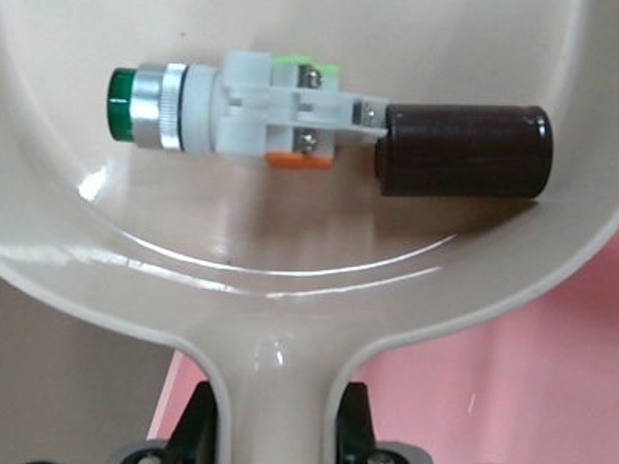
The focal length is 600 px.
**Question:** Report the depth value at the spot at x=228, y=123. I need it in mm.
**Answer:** 185 millimeters.

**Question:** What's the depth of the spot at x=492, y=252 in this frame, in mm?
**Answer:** 189 millimeters.

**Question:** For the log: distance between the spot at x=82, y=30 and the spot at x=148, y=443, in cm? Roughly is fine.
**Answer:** 14 centimeters.

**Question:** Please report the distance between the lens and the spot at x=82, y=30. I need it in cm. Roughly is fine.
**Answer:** 21 centimeters.

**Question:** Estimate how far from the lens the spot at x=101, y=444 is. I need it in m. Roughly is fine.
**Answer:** 0.36 meters.

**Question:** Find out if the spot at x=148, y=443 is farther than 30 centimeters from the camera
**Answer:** No.

